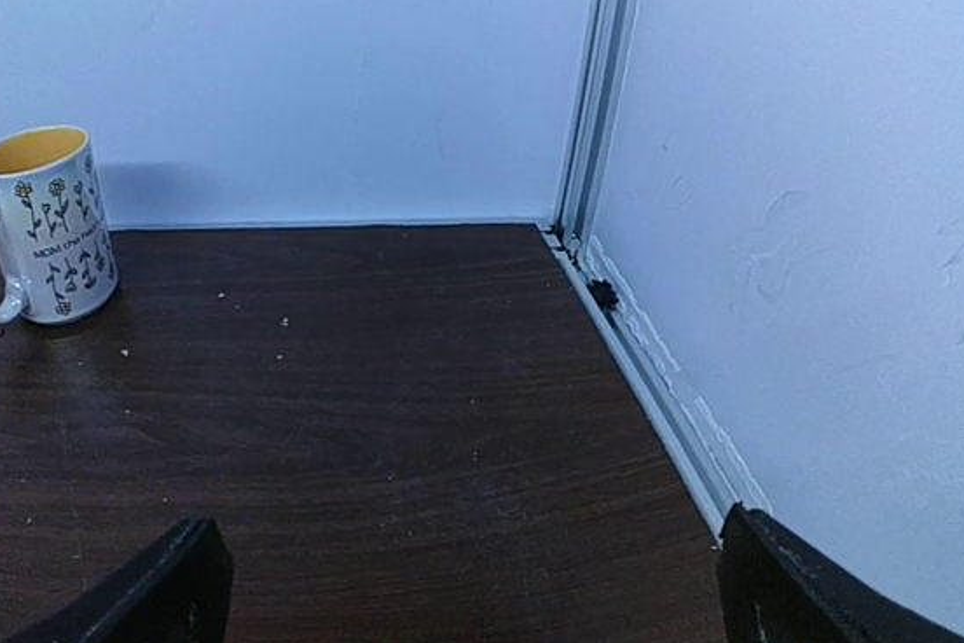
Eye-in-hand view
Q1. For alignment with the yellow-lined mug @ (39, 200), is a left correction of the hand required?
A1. yes

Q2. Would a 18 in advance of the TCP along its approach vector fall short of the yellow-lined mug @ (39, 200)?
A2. no

